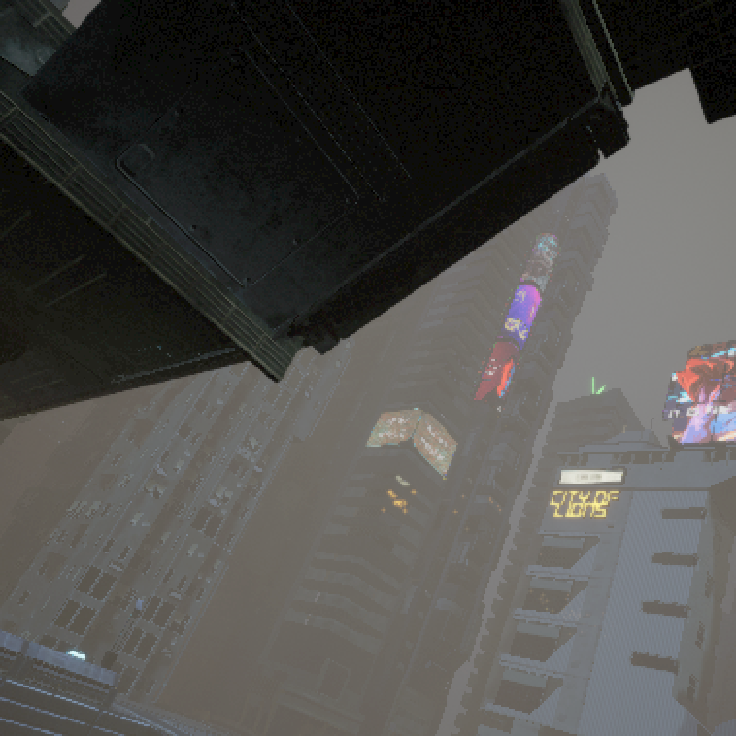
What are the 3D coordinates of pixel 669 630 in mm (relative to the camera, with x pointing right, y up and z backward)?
(32033, -27731, -59092)

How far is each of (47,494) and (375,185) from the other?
68.2 m

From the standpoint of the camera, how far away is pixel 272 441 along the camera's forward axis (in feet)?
224

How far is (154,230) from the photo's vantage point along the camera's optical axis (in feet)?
31.2

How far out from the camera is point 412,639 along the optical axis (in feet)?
240

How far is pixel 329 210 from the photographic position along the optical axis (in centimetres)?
942

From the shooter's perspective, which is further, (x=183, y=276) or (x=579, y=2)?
(x=183, y=276)

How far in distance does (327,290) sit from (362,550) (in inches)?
2664

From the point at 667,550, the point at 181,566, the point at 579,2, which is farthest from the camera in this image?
the point at 667,550

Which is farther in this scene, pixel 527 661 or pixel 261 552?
pixel 261 552

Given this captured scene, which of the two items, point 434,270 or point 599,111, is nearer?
point 599,111

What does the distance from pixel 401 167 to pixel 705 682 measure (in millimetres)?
74861

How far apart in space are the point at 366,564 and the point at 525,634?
2150 centimetres

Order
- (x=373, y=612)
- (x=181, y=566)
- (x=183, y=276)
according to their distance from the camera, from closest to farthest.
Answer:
(x=183, y=276) → (x=181, y=566) → (x=373, y=612)

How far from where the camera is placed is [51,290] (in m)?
12.2

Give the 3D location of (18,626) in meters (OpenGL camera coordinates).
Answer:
(-30.22, -22.95, -55.94)

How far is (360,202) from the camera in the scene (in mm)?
9367

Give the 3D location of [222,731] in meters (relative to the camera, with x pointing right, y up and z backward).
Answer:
(-14.75, -37.14, -60.81)

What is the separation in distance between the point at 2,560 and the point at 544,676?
190ft

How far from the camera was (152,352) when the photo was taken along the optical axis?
494 inches

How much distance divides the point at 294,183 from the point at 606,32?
4571mm

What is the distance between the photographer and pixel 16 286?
12.6m

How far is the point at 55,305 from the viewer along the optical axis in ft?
41.5
